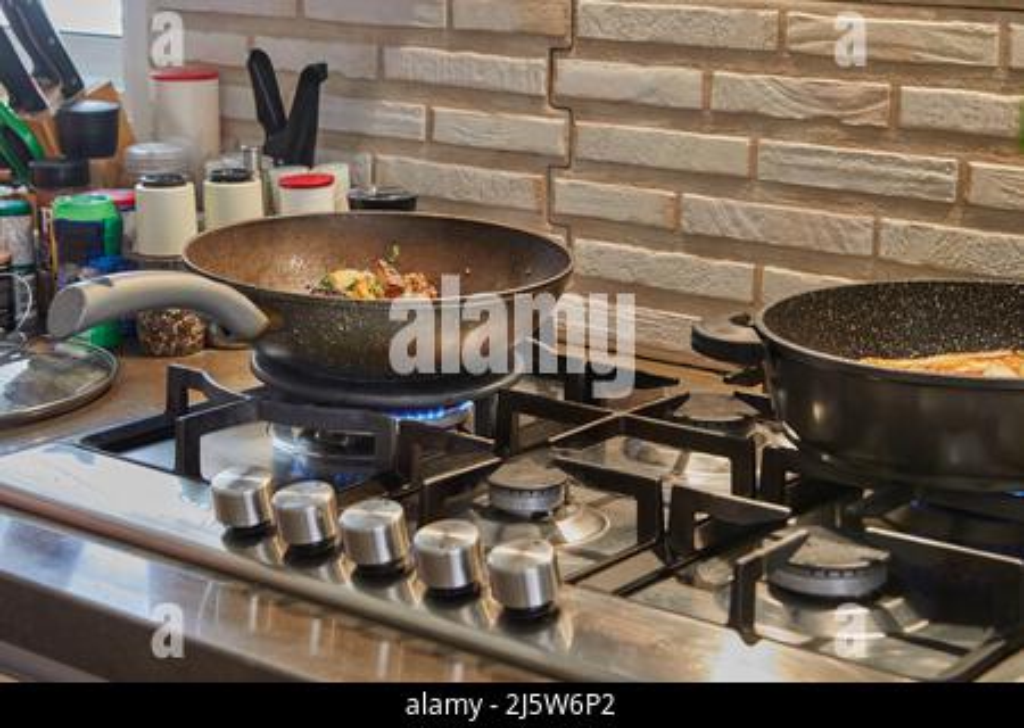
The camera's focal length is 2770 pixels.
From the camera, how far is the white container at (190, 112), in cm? I'd estimate 264.5 centimetres.
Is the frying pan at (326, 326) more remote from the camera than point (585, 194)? No
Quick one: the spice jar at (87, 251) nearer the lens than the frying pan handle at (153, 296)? No
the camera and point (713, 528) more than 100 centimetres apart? Yes
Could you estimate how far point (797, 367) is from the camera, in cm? 192.2 centimetres or so.
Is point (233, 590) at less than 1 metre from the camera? No
